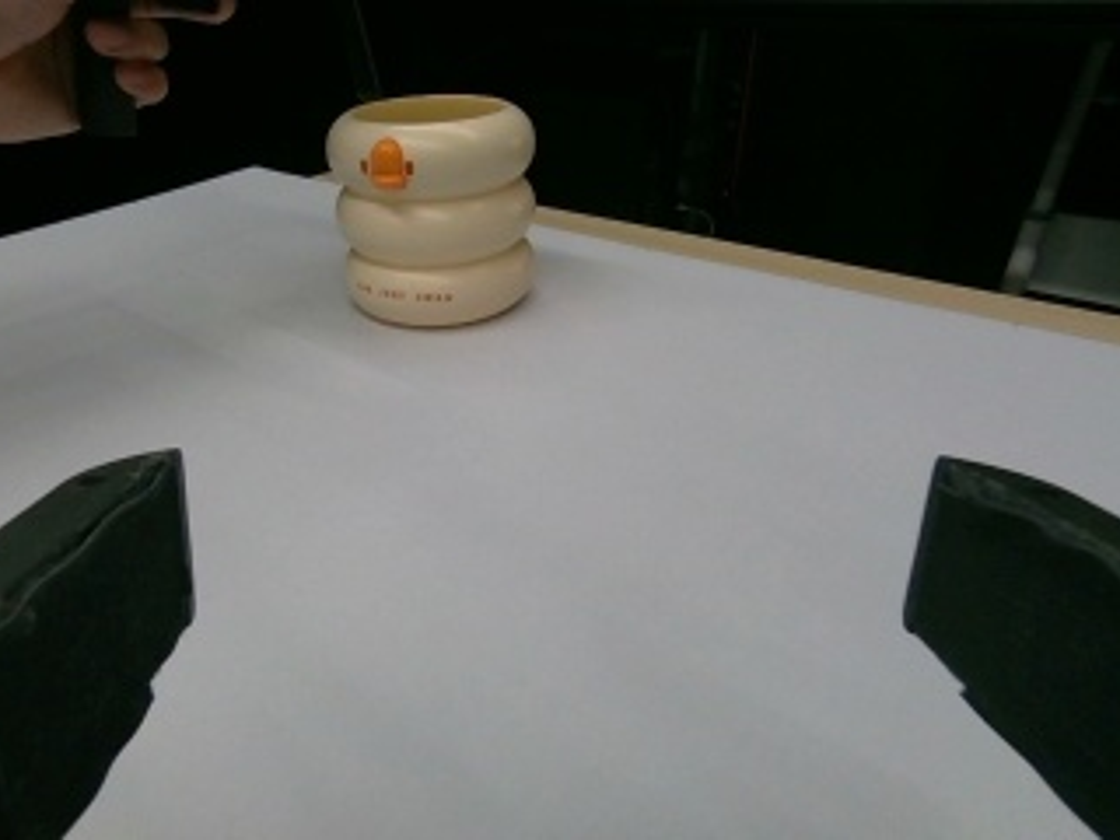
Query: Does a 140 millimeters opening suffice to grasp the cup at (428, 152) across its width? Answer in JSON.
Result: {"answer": true}
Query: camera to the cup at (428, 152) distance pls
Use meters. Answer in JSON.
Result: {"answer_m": 0.338}
